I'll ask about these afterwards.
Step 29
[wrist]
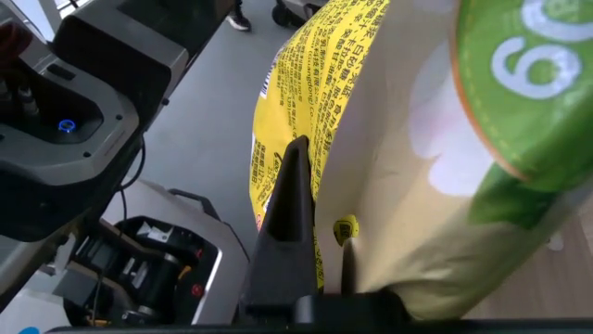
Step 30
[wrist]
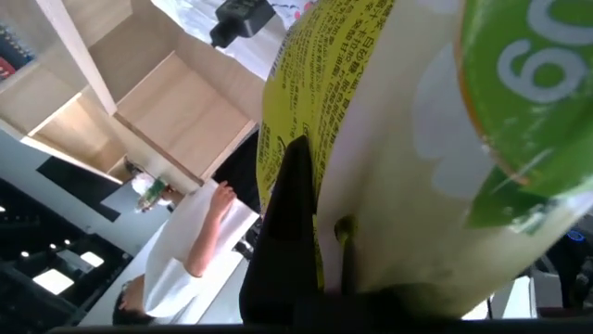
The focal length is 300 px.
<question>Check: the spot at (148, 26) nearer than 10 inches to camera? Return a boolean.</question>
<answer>False</answer>
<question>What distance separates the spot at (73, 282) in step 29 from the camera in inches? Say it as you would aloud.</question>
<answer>Thirty inches.</answer>
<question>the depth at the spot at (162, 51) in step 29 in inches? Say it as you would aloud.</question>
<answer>Sixteen inches.</answer>
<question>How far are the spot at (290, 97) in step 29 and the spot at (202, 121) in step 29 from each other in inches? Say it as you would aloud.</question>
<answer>Fifty-seven inches.</answer>
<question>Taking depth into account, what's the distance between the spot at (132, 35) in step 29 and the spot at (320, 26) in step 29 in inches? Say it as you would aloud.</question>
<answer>Fourteen inches.</answer>
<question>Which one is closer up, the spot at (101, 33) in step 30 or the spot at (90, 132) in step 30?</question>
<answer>The spot at (101, 33) in step 30.</answer>
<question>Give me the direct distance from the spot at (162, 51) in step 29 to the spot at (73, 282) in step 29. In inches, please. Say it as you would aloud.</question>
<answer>Twenty-eight inches.</answer>
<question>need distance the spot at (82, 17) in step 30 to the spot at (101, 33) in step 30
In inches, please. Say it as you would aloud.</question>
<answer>Four inches.</answer>
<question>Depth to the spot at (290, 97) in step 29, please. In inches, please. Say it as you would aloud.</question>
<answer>Five inches.</answer>
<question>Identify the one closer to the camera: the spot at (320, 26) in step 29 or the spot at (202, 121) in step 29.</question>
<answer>The spot at (320, 26) in step 29.</answer>
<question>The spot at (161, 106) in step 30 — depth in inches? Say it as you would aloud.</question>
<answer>Thirty-three inches.</answer>
